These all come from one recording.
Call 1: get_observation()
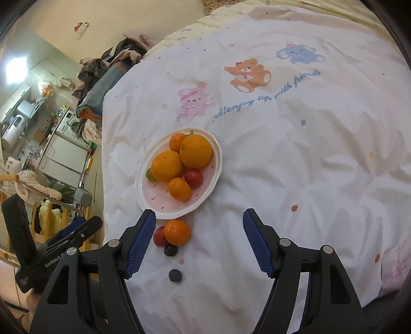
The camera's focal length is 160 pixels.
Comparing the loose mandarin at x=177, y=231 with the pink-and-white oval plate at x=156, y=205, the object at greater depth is the pink-and-white oval plate.
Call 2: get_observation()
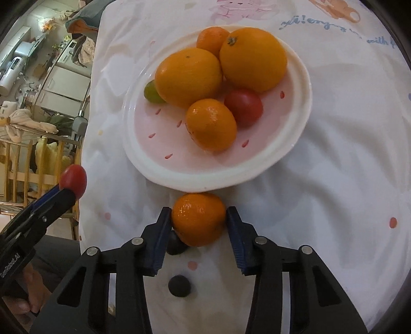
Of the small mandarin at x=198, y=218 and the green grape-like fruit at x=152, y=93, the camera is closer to the small mandarin.
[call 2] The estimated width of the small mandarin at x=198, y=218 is 3.9 centimetres.
